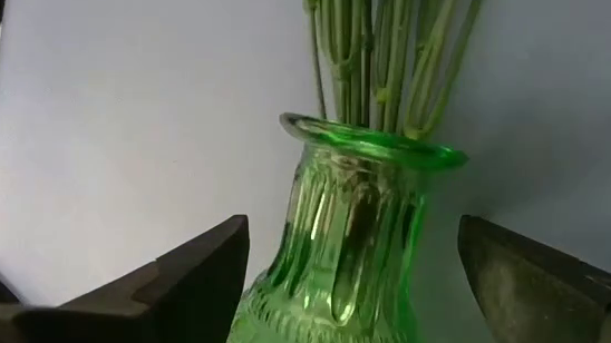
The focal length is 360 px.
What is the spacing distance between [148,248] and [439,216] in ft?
0.478

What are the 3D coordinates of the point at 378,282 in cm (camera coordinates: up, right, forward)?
(-2.7, 1.8, 8.7)

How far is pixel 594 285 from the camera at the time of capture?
6.1 centimetres

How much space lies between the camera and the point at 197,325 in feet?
0.244

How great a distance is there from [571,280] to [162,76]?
0.162 m

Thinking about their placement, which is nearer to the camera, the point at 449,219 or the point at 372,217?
the point at 372,217

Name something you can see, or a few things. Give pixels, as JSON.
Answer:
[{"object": "green glass vase", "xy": [347, 264]}]

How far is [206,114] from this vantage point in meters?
0.151

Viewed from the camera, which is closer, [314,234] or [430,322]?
[314,234]

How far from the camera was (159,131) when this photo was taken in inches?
6.64

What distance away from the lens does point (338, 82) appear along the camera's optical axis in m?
0.102

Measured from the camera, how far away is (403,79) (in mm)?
101

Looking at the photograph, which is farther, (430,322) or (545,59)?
(430,322)

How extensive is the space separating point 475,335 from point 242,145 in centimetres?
10.4

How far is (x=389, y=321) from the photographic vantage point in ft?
0.289

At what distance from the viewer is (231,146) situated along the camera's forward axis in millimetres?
147

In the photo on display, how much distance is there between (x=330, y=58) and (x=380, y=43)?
0.015 meters

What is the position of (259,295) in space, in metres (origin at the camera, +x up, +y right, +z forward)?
(-0.032, -0.012, 0.093)
